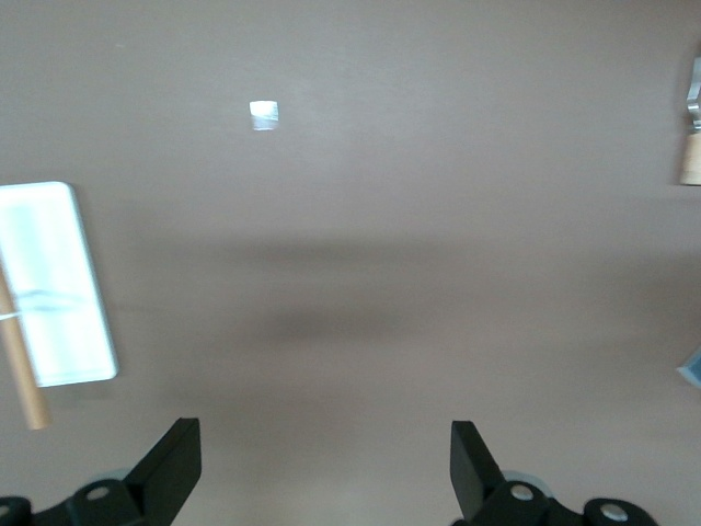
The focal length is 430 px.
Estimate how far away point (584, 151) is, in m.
0.507
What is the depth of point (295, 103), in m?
0.470
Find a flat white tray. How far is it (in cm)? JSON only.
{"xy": [53, 284], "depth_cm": 49.3}
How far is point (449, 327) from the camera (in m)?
0.550
